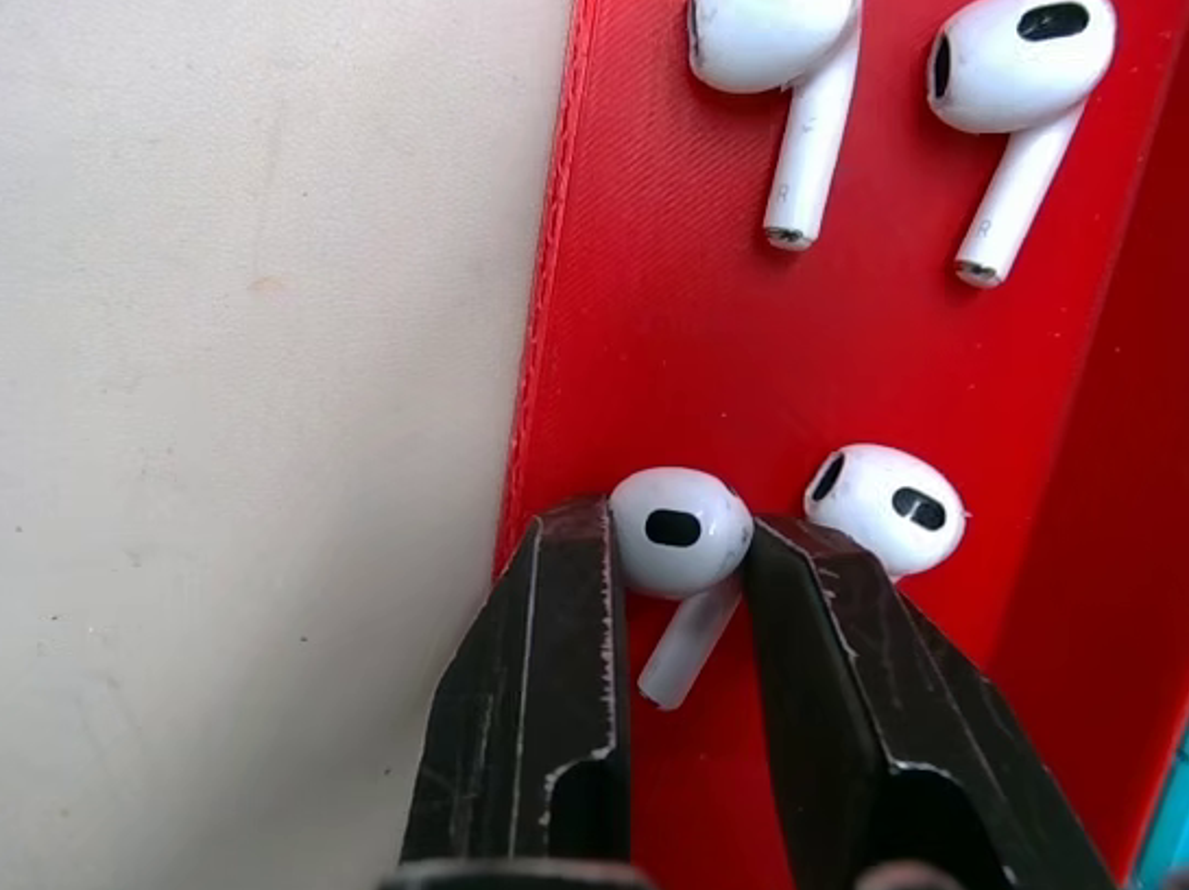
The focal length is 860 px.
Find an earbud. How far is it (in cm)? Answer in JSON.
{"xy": [1019, 57], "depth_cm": 8.6}
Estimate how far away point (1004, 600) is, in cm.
11.3
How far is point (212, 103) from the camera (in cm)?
9.1
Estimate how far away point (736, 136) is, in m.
0.095
